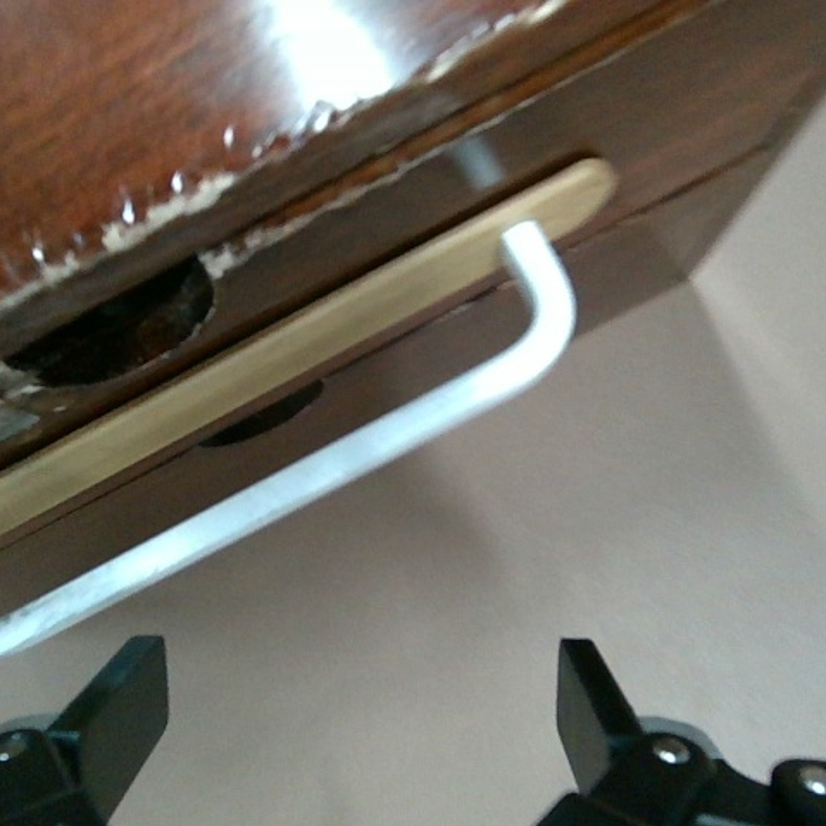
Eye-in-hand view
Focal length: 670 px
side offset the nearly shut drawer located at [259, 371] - left by 0.022m
